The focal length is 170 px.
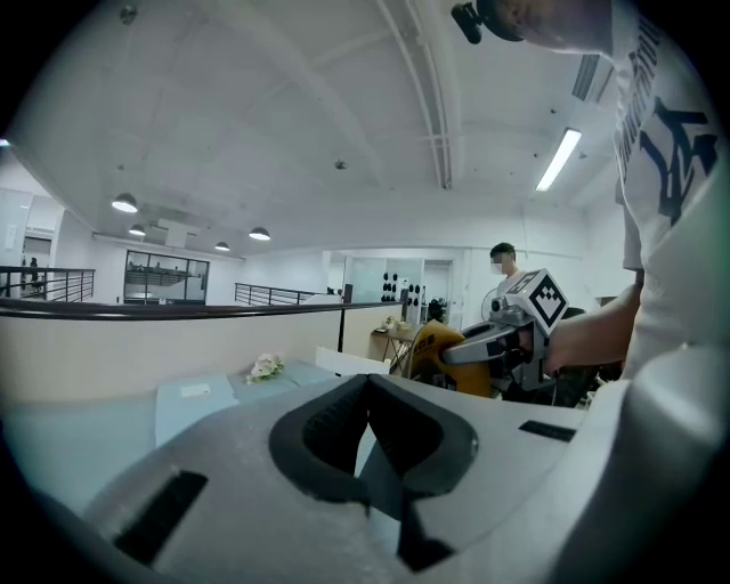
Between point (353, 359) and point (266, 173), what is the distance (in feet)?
13.66

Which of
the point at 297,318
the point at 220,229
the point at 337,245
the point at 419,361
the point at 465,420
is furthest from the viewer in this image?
the point at 220,229

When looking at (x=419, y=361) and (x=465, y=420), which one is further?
(x=419, y=361)

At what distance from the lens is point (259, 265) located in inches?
216.21

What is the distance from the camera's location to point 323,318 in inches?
41.48

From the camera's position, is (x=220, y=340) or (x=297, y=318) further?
(x=297, y=318)

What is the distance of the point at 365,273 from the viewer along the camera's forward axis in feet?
18.93

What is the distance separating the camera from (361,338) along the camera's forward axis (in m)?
1.53

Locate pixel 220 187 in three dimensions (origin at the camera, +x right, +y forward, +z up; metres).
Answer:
(-3.537, 3.114, 2.524)

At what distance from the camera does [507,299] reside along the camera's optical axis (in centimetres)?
22.2

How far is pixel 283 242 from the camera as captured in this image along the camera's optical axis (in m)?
4.72

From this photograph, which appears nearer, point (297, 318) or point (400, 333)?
point (297, 318)

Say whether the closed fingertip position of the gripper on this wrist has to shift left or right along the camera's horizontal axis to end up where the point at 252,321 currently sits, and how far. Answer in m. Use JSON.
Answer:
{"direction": "left", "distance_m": 0.473}

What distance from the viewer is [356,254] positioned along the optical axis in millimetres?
5631

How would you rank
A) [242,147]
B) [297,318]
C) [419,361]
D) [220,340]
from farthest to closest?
[242,147], [297,318], [220,340], [419,361]

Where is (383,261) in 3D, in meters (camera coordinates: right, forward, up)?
(0.636, 5.546, 0.921)

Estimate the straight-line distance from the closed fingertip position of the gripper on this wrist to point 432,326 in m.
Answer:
0.13

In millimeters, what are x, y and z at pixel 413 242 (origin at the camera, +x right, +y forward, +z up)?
(981, 3297, 952)

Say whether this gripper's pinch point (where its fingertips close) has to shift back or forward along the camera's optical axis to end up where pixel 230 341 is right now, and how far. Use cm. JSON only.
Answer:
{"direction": "forward", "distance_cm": 43.9}

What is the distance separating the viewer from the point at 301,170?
301.7 cm

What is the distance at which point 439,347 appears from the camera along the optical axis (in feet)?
0.71

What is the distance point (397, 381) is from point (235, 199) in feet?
18.28

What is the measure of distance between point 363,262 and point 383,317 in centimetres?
398.1

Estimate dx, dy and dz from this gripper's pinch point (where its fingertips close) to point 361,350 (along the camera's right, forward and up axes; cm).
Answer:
(-3.9, 143.4, -51.4)

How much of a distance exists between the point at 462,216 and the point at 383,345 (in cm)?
283.4

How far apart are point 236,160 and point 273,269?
11.171 ft

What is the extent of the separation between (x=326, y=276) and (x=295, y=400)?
179.80 inches
